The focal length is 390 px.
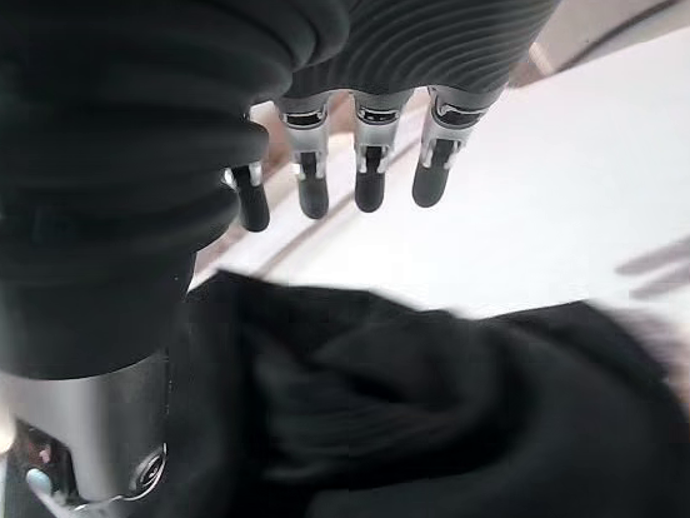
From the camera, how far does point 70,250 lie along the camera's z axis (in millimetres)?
50

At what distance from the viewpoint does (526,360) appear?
15.2cm

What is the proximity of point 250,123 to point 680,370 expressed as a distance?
20.5 cm

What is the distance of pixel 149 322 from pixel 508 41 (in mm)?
83

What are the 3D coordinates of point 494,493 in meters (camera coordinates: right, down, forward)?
(0.045, 0.071, 0.119)

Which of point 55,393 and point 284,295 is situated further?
point 284,295

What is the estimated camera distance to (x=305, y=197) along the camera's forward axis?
0.539 ft

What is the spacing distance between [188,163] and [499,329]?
0.470ft

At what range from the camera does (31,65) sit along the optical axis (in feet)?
0.130

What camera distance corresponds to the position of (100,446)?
0.218 feet

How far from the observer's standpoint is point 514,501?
0.388ft

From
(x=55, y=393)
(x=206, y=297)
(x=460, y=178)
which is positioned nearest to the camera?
(x=55, y=393)

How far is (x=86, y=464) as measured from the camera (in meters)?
0.067

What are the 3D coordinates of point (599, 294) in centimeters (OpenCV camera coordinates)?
(14.6, 2.1, 23.4)

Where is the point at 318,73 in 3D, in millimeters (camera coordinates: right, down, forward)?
(-6, -39, 85)

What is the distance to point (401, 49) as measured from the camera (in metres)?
0.077

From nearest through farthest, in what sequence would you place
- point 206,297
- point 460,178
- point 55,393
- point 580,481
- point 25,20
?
point 25,20 → point 55,393 → point 580,481 → point 206,297 → point 460,178

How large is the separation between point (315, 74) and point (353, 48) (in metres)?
0.012

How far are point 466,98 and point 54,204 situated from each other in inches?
3.70

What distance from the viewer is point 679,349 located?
0.181 m

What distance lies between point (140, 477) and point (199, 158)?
0.210ft

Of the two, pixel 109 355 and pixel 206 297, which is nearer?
pixel 109 355

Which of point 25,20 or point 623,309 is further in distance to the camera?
point 623,309
